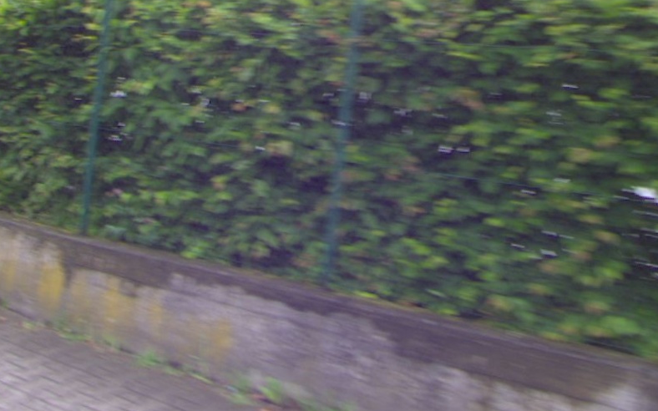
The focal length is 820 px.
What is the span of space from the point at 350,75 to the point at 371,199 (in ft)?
2.11

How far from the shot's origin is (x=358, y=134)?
499cm

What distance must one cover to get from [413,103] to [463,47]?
382 millimetres

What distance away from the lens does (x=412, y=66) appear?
428 cm

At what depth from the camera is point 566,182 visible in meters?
4.01

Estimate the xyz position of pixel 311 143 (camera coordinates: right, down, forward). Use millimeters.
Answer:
(-104, -334, 4538)

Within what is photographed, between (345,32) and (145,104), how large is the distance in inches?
55.6

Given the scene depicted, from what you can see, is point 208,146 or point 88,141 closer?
point 208,146

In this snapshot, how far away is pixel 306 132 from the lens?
458 centimetres

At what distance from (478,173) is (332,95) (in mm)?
974

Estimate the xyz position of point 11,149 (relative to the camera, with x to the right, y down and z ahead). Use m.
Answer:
(-2.41, -0.41, 6.12)

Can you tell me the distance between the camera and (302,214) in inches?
187

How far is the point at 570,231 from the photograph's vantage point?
397 centimetres

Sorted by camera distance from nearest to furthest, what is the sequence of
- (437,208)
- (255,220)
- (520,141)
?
(520,141), (437,208), (255,220)

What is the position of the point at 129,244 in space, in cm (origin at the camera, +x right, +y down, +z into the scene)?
(-129, 24, 531)

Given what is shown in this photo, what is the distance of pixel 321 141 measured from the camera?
453 centimetres

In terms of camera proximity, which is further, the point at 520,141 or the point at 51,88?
the point at 51,88

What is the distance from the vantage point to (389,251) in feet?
14.6

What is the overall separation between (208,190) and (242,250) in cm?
57

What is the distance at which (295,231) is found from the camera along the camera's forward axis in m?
4.65

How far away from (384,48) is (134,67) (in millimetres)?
1656

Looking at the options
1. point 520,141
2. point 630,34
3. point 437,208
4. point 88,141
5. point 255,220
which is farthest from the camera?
point 88,141

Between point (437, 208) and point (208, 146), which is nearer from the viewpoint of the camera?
point (437, 208)
